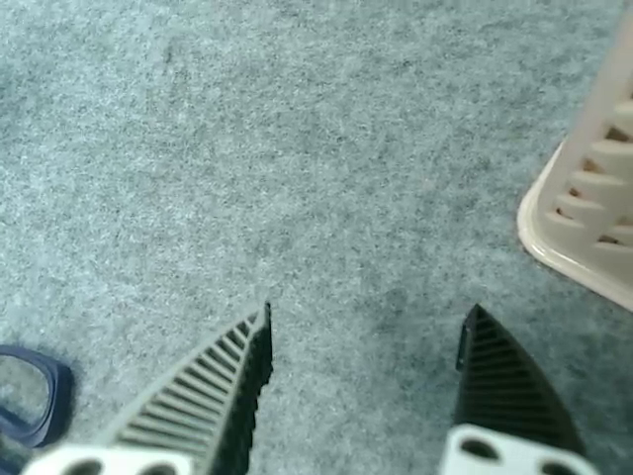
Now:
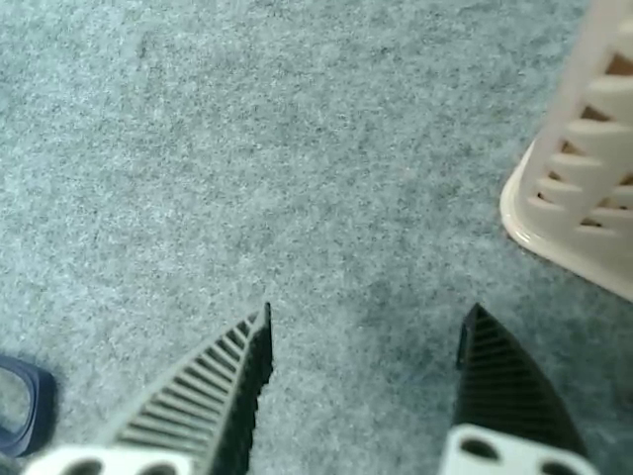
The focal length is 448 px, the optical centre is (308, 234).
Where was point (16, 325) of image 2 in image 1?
[36, 318]
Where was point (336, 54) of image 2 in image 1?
[359, 66]
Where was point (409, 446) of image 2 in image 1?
[422, 453]
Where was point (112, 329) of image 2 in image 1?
[130, 325]
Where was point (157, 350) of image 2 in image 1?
[175, 348]
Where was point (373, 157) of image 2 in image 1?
[392, 168]
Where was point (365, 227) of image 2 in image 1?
[383, 235]
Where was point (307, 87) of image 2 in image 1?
[329, 97]
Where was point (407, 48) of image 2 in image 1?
[429, 62]
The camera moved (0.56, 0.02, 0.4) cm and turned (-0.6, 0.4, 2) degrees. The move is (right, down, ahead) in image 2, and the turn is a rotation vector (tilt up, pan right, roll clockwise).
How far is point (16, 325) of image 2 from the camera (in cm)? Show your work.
In image 1: (36, 318)
Lens distortion: small
With the camera's turn undone = (36, 318) rotated by (0.6, -0.4, -2) degrees = (35, 323)
Parallax in x = 35 - 16 = 19 px
Pixels from centre = 35 - 308 = -273 px
Depth = (focal length * move right - pixels from centre * move ahead) / parallax = (448 * 0.56 - (-273) * 0.4) / 19 = (250.88 - (-109.2)) / 19 = 360.08 / 19 = 19.0 cm
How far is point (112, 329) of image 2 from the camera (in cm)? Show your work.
In image 1: (130, 325)
Lens distortion: small
With the camera's turn undone = (130, 325) rotated by (0.6, -0.4, -2) degrees = (130, 327)
Parallax in x = 130 - 112 = 18 px
Pixels from centre = 130 - 308 = -178 px
Depth = (focal length * move right - pixels from centre * move ahead) / parallax = (448 * 0.56 - (-178) * 0.4) / 18 = (250.88 - (-71.2)) / 18 = 322.08 / 18 = 17.9 cm
